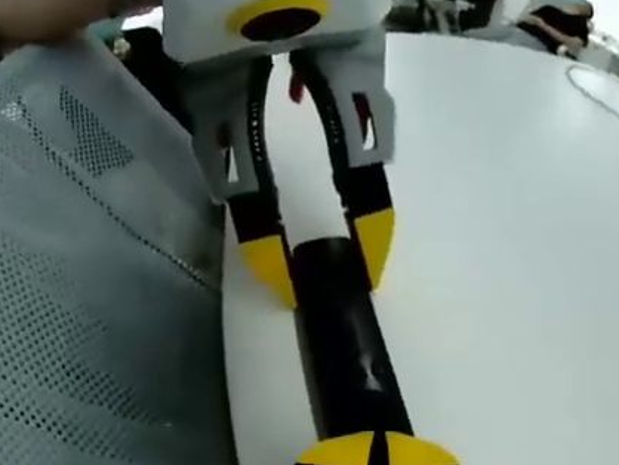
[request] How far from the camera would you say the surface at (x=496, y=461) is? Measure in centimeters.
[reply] Maybe 11.0 centimeters.
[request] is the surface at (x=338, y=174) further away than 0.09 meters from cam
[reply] yes
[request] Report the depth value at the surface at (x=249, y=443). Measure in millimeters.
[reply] Roughly 142 millimeters from the viewpoint.
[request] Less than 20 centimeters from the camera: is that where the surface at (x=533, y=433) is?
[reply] yes
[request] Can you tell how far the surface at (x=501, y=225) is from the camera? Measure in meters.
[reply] I'd estimate 0.210 meters.
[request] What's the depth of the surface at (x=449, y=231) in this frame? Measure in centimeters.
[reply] 21.3 centimeters or so.
